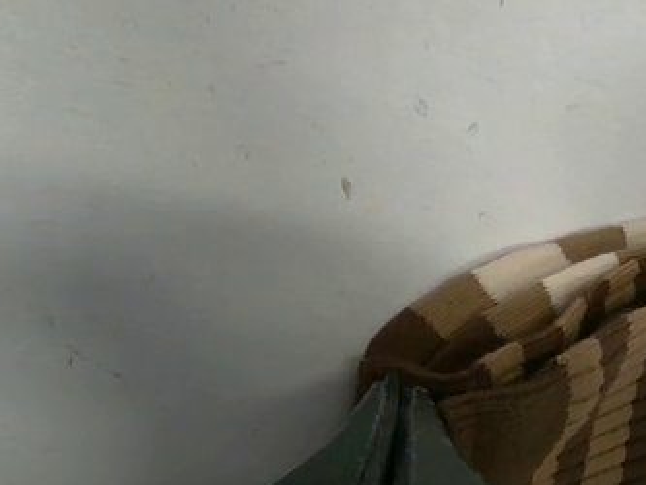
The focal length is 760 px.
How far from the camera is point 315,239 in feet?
0.508

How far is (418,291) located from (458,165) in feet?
0.096

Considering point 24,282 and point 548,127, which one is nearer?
point 24,282

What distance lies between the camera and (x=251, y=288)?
15.0 centimetres

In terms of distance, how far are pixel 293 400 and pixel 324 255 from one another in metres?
0.031

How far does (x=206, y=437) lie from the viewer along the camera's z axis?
14.9cm

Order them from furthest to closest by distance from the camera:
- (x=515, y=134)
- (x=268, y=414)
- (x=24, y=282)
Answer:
(x=515, y=134)
(x=268, y=414)
(x=24, y=282)

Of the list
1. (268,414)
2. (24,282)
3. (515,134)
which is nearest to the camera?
(24,282)

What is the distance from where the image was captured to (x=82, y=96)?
13.3 centimetres

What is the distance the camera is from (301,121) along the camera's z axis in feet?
0.495

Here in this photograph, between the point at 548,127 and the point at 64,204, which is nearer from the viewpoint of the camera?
the point at 64,204

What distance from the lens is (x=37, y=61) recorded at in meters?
0.130

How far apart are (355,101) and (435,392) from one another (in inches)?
2.37

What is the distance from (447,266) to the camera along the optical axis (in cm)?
17.0

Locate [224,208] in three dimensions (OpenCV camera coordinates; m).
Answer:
(-0.018, -0.006, 0.146)

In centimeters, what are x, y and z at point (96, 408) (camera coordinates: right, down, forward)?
(-4.0, 3.0, 13.9)

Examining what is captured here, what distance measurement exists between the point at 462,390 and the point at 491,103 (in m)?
0.066

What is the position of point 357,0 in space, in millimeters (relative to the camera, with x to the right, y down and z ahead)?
(7, -47, 153)

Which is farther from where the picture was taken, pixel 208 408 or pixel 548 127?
pixel 548 127

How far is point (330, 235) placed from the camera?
0.512ft

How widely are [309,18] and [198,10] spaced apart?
0.021 metres

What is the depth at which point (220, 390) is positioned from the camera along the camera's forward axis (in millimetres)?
149

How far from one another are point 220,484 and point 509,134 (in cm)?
9.9
